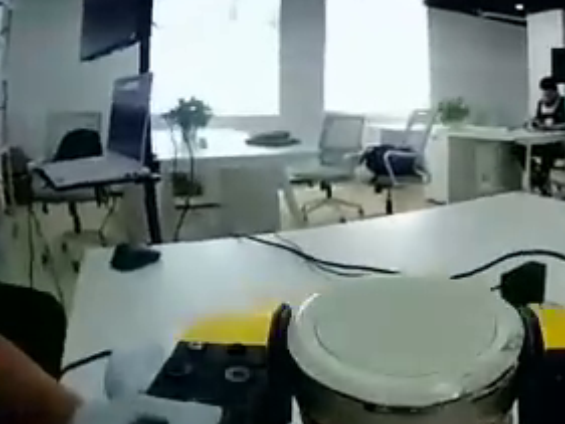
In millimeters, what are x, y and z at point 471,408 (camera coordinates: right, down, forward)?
(36, 45, 78)

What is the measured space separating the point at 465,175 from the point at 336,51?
247.4cm

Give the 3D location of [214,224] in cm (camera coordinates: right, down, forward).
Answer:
(-50.1, 9.9, 308.2)

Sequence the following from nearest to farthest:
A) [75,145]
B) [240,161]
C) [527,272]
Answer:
[527,272] < [240,161] < [75,145]

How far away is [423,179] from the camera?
125.01 inches

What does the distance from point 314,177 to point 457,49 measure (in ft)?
10.96

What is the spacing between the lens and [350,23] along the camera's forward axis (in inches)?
202.38

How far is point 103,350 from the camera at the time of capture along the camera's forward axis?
0.47m

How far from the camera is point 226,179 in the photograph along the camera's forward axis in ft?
9.98

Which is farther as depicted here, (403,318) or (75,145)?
(75,145)

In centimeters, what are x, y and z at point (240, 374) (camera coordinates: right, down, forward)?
(-1.0, 3.4, 8.4)

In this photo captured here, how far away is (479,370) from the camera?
81 mm

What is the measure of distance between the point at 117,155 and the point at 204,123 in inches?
83.37

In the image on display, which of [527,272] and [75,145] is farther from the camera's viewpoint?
[75,145]

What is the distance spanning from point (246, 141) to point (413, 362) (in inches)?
113.93

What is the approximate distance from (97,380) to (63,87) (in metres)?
4.29

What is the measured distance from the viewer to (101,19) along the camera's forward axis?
42.92 inches

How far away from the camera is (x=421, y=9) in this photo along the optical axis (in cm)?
532.5

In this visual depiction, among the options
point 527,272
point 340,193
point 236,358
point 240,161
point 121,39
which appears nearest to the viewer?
point 236,358

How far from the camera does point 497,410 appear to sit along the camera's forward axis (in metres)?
0.08

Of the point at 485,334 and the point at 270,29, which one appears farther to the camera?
the point at 270,29

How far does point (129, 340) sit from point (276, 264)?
32.9 centimetres

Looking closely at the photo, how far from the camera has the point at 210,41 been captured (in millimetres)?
4588
